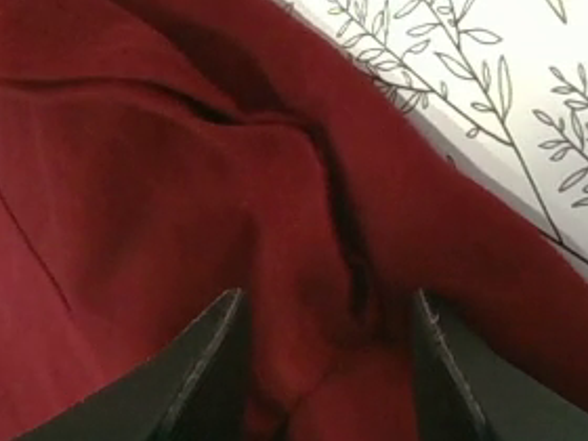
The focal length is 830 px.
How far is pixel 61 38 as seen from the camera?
17.7 cm

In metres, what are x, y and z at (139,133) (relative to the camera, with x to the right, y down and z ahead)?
(-0.033, -0.019, 0.176)

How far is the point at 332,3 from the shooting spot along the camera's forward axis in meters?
0.163

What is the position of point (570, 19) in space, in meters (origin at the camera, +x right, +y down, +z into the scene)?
(0.042, -0.031, 0.123)

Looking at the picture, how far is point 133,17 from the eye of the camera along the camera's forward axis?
0.179 m

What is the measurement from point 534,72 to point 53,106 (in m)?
0.102

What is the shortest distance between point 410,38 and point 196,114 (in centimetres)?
4.5

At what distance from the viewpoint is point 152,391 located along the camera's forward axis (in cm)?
9.8

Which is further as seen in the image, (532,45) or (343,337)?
(343,337)

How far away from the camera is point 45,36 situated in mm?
178

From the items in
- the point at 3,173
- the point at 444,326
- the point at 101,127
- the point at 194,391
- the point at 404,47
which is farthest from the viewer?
the point at 3,173

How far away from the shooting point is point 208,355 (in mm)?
109

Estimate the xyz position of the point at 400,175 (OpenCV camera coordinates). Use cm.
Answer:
(1.9, -0.8, 14.5)

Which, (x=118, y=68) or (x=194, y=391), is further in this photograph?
(x=118, y=68)

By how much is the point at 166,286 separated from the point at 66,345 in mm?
105

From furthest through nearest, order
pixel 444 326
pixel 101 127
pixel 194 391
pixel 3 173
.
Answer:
pixel 3 173
pixel 101 127
pixel 444 326
pixel 194 391

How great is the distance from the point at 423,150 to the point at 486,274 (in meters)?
0.024

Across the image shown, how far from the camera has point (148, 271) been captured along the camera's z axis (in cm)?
17.9

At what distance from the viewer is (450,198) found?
0.138 meters

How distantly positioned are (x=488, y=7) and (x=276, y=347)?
0.270ft

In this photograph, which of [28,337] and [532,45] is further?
[28,337]

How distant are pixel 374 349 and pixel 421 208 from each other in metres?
0.034

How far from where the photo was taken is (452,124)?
0.143 m
